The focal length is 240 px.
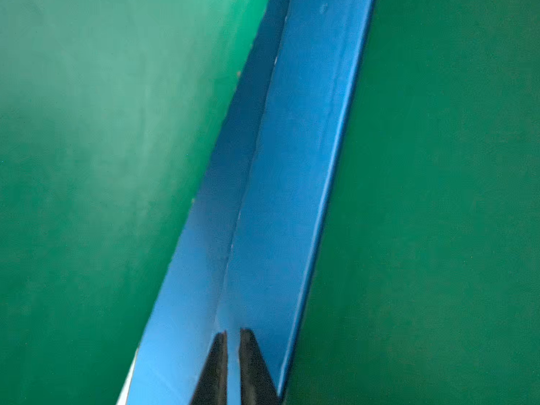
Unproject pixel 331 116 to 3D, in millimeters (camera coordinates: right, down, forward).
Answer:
(21, -28, 89)

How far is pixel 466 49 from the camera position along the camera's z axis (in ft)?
0.24

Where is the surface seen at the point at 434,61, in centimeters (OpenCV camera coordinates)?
(4.6, -3.7, 7.7)

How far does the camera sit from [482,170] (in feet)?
0.23

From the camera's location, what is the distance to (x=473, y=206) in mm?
69

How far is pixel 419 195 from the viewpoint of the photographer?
0.253ft

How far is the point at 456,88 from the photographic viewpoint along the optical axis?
73 millimetres

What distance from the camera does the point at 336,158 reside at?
0.298ft

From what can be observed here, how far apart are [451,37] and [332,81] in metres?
0.03

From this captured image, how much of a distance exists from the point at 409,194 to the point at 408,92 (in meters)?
0.03

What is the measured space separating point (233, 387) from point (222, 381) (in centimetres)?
2.7

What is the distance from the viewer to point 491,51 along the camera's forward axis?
69 millimetres

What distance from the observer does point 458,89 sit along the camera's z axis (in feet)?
0.24

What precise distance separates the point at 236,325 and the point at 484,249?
0.266 feet

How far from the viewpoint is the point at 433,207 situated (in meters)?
0.07

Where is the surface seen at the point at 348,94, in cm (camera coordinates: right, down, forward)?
(2.6, -3.4, 8.8)
